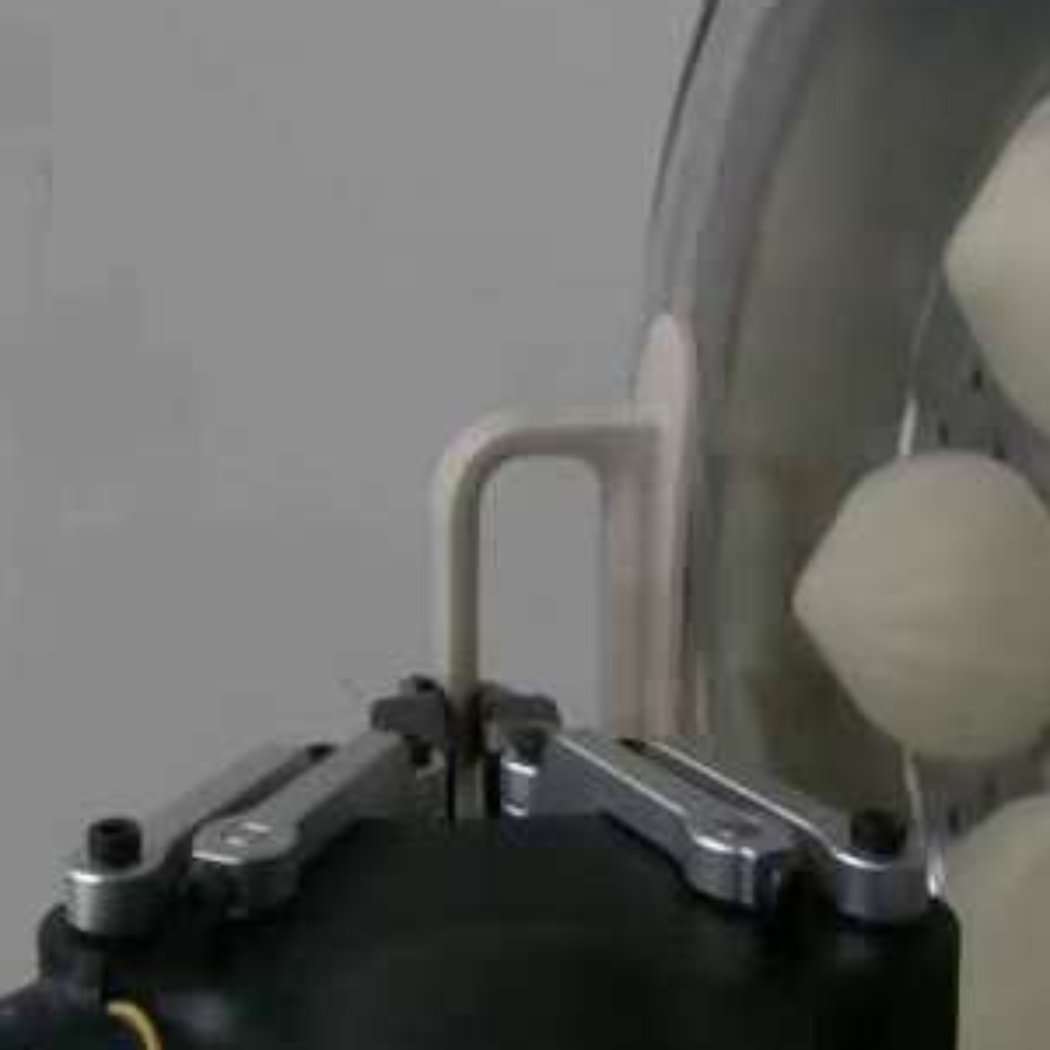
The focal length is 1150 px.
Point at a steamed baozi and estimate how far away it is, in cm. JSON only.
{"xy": [936, 582], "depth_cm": 27.0}
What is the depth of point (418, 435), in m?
0.510
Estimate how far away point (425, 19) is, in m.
0.497
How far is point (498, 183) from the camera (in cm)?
50.3
